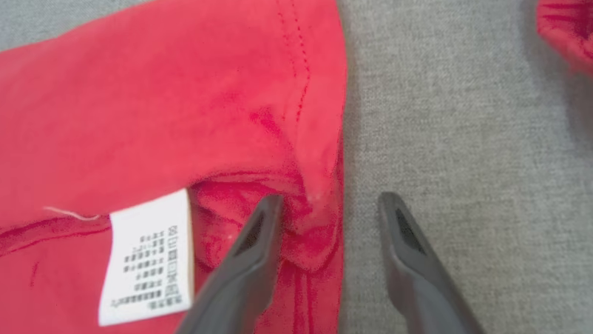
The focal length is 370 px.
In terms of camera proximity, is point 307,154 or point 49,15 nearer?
point 307,154

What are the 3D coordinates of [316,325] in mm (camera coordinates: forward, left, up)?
(95, -5, -43)

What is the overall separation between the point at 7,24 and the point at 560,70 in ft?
0.778

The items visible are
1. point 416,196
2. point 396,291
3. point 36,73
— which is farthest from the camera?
point 36,73

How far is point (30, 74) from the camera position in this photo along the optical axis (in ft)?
0.506

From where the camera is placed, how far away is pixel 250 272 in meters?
0.079

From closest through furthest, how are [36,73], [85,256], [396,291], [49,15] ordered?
1. [396,291]
2. [85,256]
3. [36,73]
4. [49,15]

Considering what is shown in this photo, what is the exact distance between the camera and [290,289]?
101 millimetres

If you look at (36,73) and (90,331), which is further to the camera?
(36,73)

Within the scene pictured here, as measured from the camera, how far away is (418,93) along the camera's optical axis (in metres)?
0.114

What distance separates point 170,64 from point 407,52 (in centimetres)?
8.1

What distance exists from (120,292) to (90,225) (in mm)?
34

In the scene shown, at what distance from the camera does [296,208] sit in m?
0.110

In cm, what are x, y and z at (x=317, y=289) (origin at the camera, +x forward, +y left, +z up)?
(9.9, -0.6, -3.4)

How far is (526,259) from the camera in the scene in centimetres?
8.8

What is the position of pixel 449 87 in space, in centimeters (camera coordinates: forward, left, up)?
(11.2, -4.8, 2.5)

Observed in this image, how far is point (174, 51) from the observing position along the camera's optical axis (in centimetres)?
13.5

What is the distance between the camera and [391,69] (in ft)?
0.395

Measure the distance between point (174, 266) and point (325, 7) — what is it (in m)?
0.095

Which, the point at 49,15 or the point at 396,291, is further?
the point at 49,15

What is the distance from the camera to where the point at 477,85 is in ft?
0.360

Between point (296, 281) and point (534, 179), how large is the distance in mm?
73

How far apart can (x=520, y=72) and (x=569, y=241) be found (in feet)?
0.175
